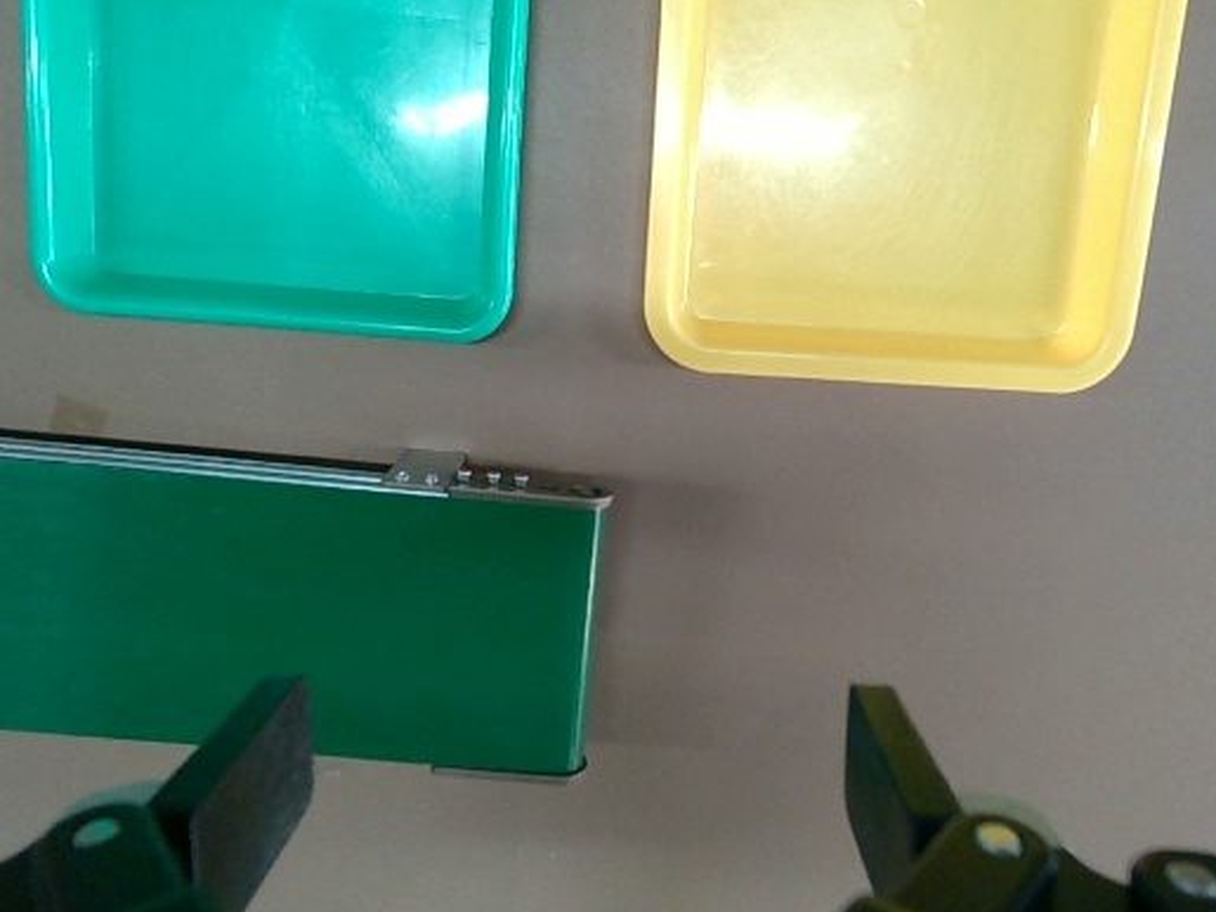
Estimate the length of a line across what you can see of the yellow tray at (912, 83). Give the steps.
Actual size ≈ 26.3 cm
Opposite edges: (659, 68), (1170, 99)
Size in the image = sqrt((1170 - 659)^2 + (99 - 68)^2) = 512 px
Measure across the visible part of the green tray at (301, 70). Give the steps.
Actual size ≈ 25.3 cm
Opposite edges: (27, 70), (522, 70)
Size in the image = 522 - 27 = 495 px
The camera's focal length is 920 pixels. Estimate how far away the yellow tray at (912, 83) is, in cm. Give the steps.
Depth = focal length * actual size / size in the image = 920 * 26.3 / 512 = 47.3 cm
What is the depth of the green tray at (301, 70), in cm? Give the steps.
Depth = focal length * actual size / size in the image = 920 * 25.3 / 495 = 47.0 cm
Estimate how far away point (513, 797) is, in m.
0.567
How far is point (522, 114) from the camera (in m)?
0.490
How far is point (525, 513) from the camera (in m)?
0.459
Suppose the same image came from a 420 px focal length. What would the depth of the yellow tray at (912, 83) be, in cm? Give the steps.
Depth = focal length * actual size / size in the image = 420 * 26.3 / 512 = 21.6 cm
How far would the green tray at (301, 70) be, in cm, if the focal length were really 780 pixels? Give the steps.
Depth = focal length * actual size / size in the image = 780 * 25.3 / 495 = 39.9 cm
